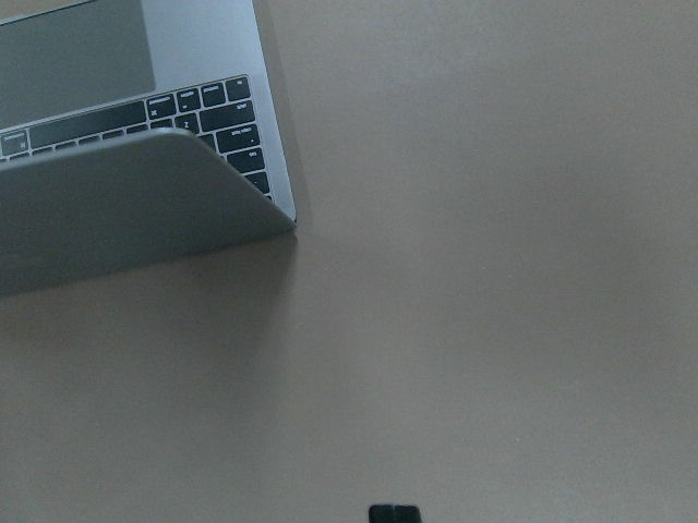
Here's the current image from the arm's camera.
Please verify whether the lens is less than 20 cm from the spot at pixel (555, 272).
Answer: no
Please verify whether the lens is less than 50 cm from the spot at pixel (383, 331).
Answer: yes
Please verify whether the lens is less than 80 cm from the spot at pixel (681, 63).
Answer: yes
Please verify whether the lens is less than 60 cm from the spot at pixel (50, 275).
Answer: yes
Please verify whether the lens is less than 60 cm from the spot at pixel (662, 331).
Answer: yes
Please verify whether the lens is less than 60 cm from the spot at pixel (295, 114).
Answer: yes
